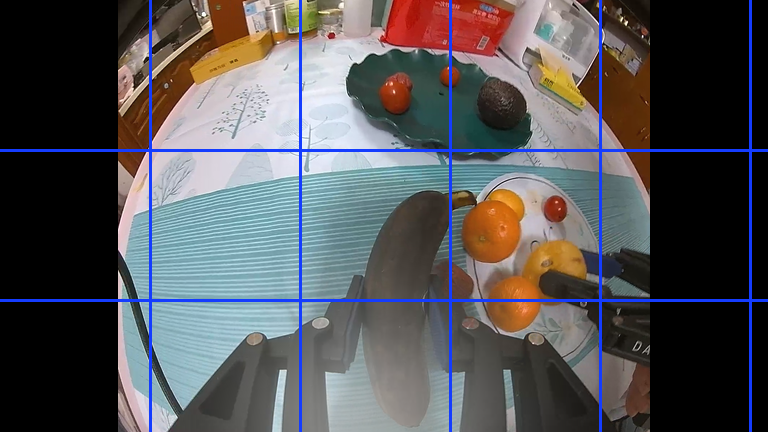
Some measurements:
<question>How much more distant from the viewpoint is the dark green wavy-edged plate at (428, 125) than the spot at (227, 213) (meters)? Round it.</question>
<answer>The range offset of the dark green wavy-edged plate at (428, 125) beyond the spot at (227, 213) is 0.06 metres.</answer>
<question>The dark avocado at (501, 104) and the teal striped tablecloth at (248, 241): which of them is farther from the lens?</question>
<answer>Between the teal striped tablecloth at (248, 241) and the dark avocado at (501, 104), the one that lies farther from the camera is the dark avocado.</answer>
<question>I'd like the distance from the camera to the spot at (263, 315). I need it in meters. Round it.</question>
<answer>The distance between the lens and the spot at (263, 315) is 0.13 metres.</answer>
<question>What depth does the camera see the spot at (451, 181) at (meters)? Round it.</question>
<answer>Seen from the camera, the spot at (451, 181) lies at a depth of 0.20 metres.</answer>
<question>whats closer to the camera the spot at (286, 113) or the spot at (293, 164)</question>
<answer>Between the spot at (286, 113) and the spot at (293, 164), the one closer to the camera is the spot at (293, 164).</answer>
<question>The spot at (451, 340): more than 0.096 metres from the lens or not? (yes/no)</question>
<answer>no</answer>
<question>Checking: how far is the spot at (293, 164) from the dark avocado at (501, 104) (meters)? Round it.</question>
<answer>The spot at (293, 164) and the dark avocado at (501, 104) are 0.23 metres apart.</answer>
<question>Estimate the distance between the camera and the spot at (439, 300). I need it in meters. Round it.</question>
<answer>The distance from the camera to the spot at (439, 300) is 0.09 metres.</answer>
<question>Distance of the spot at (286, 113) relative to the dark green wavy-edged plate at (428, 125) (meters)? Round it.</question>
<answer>A string stretched from the dark green wavy-edged plate at (428, 125) to the spot at (286, 113) would measure 0.17 metres.</answer>
